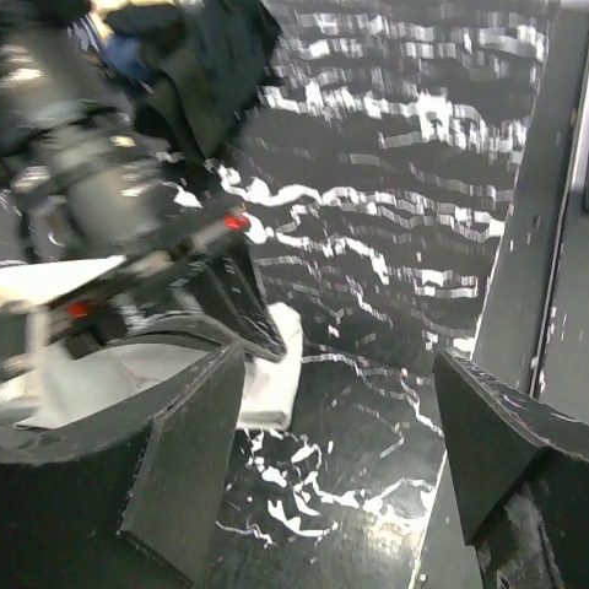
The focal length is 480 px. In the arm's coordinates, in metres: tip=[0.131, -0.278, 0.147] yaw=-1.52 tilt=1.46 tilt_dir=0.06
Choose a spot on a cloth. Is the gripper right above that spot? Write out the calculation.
Cloth: pixel (111, 382)
Spot straight below the gripper: (362, 474)
Offset right in the image ~ -0.154 m
Offset up in the image ~ 0.054 m
Image right, in the arm's axes = (cos(yaw), sin(yaw)) = (cos(-1.52), sin(-1.52)) = (0.051, -0.999)
Image up, in the arm's axes = (-sin(yaw), cos(yaw)) = (0.999, 0.051)
Move = offset right * image right + offset up * image up = -0.154 * (0.051, -0.999) + 0.054 * (0.999, 0.051) = (0.046, 0.157) m
Goal = tip + move = (0.131, -0.278) + (0.046, 0.157) = (0.177, -0.121) m
Distance to move = sqrt(0.046**2 + 0.157**2) = 0.164 m
Lined up (within 0.02 m)? 0.164 >= 0.02, so no
